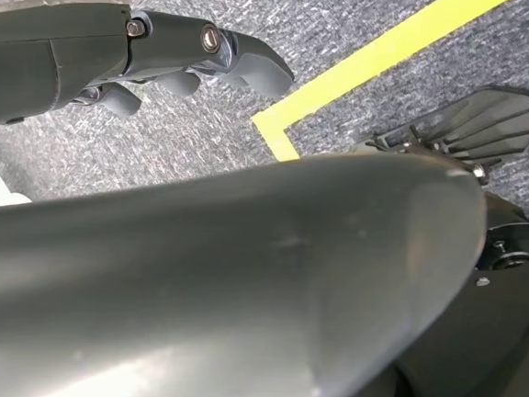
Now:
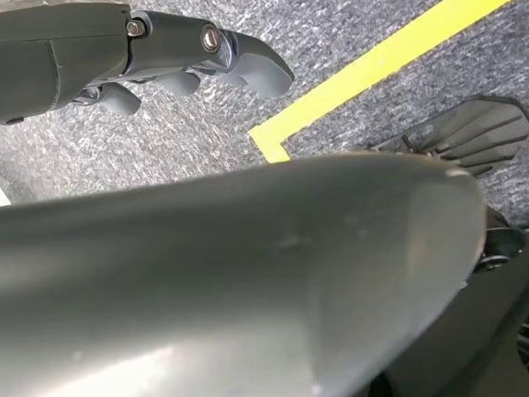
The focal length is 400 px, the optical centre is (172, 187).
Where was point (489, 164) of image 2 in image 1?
[499, 156]
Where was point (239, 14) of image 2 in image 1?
out of view
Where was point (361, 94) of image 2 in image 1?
[369, 81]
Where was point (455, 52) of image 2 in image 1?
[469, 40]
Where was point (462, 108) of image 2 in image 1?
[473, 99]
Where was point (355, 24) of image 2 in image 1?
[367, 8]
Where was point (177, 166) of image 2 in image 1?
[177, 152]
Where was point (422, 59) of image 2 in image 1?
[434, 46]
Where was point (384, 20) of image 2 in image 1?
[397, 5]
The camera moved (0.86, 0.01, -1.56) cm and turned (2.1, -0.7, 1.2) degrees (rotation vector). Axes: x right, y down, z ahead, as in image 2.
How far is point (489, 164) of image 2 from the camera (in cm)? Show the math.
Match in image 1: (499, 156)
Lens distortion: too large to triangulate
Estimated depth ≈ 56.4 cm
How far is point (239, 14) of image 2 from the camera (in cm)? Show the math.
Match in image 1: out of view, so can't triangulate
Estimated depth ≈ 70.3 cm
